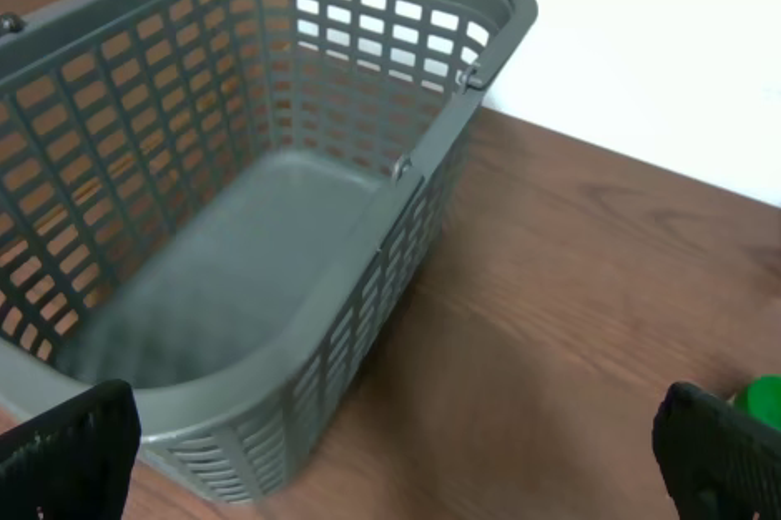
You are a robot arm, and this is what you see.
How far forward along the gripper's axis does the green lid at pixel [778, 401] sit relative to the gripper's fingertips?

0.233 metres

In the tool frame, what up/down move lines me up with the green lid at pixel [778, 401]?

Down: 0.228 metres

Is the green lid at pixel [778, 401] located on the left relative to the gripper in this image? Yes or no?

No

